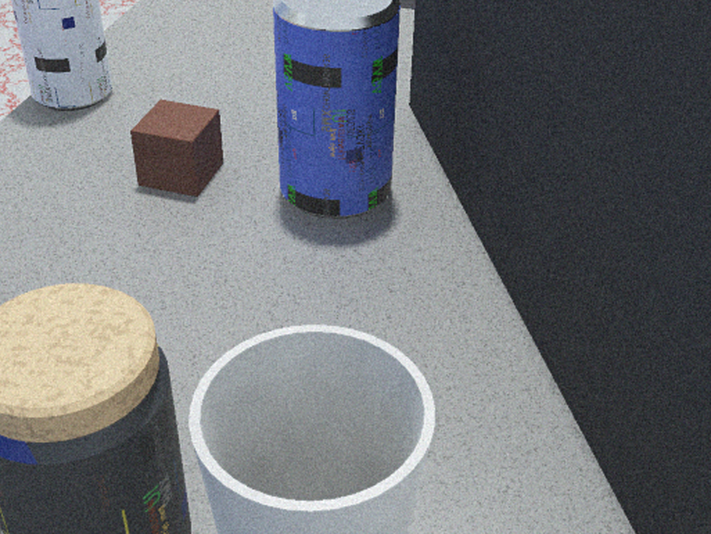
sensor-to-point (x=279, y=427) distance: 31.9 centimeters
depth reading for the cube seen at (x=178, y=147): 53.4 centimeters
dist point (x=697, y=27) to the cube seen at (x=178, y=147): 32.1 centimeters
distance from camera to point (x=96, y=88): 62.3 centimeters
